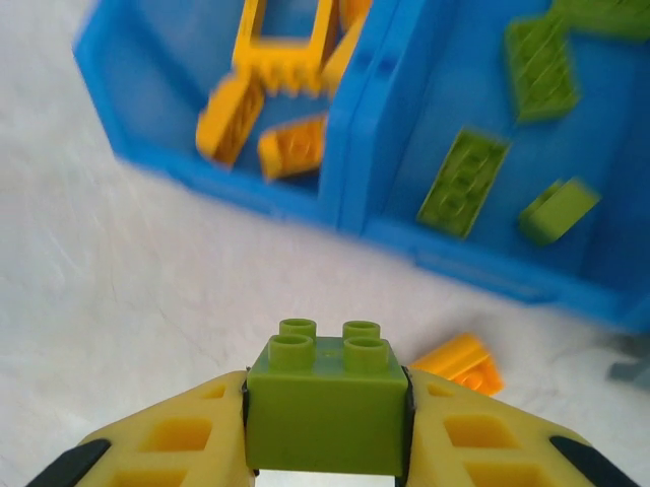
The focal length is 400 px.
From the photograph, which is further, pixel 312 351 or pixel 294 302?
pixel 294 302

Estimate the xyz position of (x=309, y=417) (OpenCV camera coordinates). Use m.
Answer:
(-0.002, 0.033, 0.076)

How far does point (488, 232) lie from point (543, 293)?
6.8cm

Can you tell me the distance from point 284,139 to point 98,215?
6.35 inches

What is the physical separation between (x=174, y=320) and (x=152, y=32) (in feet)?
0.604

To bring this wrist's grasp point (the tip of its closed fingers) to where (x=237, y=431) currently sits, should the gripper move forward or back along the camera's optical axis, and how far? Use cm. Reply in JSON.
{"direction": "back", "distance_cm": 2.8}

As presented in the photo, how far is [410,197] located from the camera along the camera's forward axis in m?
0.267

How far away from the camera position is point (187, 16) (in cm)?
25.4

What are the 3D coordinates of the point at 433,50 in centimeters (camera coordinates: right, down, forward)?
(7.4, -12.8, 26.0)

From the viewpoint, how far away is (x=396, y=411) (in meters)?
0.074

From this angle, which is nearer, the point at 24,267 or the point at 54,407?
the point at 54,407

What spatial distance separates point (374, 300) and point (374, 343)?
6.96 inches

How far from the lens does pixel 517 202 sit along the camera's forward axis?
0.838 ft

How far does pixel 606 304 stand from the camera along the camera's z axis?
0.187 meters

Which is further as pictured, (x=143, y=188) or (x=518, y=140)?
(x=143, y=188)

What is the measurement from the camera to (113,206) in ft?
1.006

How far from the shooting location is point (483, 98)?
0.273 meters

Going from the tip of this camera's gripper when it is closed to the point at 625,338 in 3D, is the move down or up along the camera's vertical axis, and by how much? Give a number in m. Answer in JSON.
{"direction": "down", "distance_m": 0.020}

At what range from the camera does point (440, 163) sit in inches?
10.57

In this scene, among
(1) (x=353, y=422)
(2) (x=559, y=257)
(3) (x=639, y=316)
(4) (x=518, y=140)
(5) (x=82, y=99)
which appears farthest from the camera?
(5) (x=82, y=99)

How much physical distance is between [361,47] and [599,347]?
0.218 metres

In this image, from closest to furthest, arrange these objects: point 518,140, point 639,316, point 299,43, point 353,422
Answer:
point 353,422, point 639,316, point 518,140, point 299,43

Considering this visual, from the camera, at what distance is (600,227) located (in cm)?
23.1

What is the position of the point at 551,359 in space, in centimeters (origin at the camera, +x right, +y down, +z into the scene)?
(13.9, 6.9, 23.7)

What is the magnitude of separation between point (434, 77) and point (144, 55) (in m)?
0.191

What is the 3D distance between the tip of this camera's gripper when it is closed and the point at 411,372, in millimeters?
20

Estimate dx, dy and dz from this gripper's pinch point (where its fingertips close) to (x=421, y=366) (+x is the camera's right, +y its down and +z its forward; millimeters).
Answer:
(56, 34, 133)
